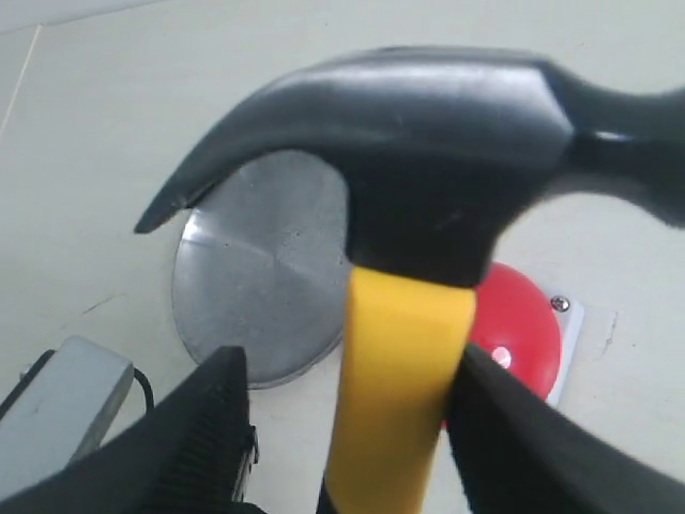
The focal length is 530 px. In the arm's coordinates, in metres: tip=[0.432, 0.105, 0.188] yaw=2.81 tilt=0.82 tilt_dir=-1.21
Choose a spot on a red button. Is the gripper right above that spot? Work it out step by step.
Red button: at (519, 322)
Going straight down, the gripper lands at: (534, 379)
Gap right in the picture ~ -0.004 m
Gap up in the picture ~ 0.026 m
Picture right, in the arm's axes = (cos(yaw), sin(yaw)) = (cos(2.81), sin(2.81)) = (-0.946, 0.326)
Picture up, in the arm's axes = (-sin(yaw), cos(yaw)) = (-0.326, -0.946)
Move = gap right * picture right + gap up * picture up = -0.004 * (-0.946, 0.326) + 0.026 * (-0.326, -0.946) = (-0.005, -0.026) m
Goal = tip + move = (0.432, 0.105) + (-0.005, -0.026) = (0.427, 0.079) m
Distance to move = sqrt((-0.005)**2 + (-0.026)**2) = 0.026 m
Lined up (within 0.02 m)? 0.026 >= 0.02, so no
